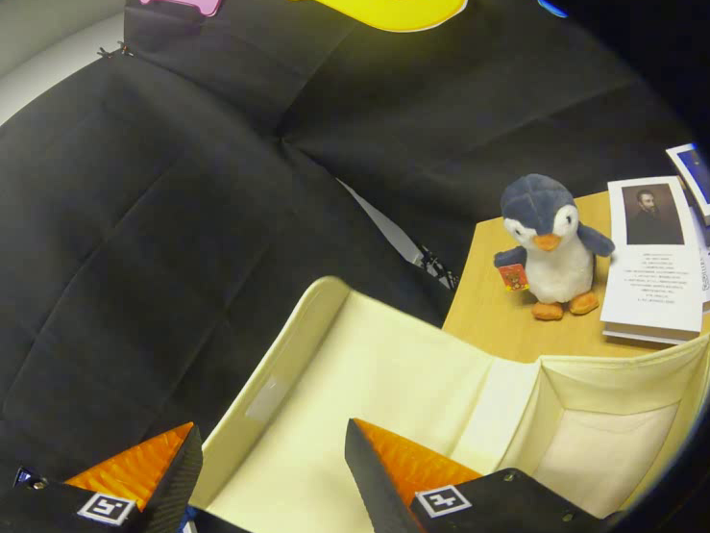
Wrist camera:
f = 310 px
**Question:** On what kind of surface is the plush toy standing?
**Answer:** It is standing on a light brown, wood-like surface.

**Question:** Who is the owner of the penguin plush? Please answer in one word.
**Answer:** Unknown

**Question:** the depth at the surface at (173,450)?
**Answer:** Around 9 centimetres.

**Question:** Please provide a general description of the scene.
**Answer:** A grey and white penguin plush stands beside some books on a light wooden surface, next to an open cream-coloured fabric container. Two dark gripper fingers with orange inner parts and square markers extend into the foreground. Black fabric covers much of the background, with part of a yellow object visible at the top.

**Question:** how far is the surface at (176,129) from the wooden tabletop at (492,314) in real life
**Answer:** Around 90 centimetres.

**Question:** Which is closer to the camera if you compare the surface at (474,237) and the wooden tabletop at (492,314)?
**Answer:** The wooden tabletop at (492,314).

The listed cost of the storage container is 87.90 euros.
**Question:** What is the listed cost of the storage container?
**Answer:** 87.90 euros

